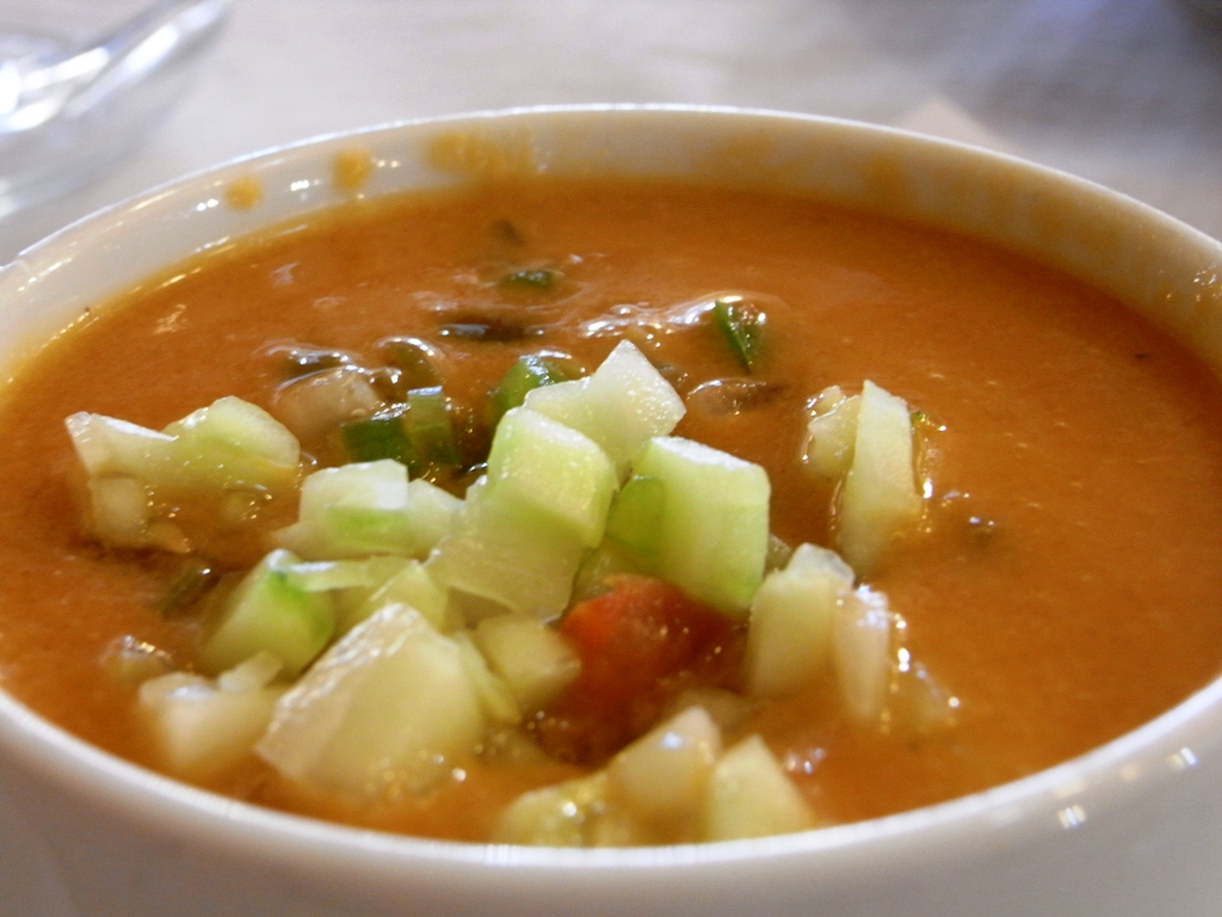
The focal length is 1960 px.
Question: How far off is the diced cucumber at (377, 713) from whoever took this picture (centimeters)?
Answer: 13.9 centimeters

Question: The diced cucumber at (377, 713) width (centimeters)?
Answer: 1.2 centimeters

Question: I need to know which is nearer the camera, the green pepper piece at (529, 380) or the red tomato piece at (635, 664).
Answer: the red tomato piece

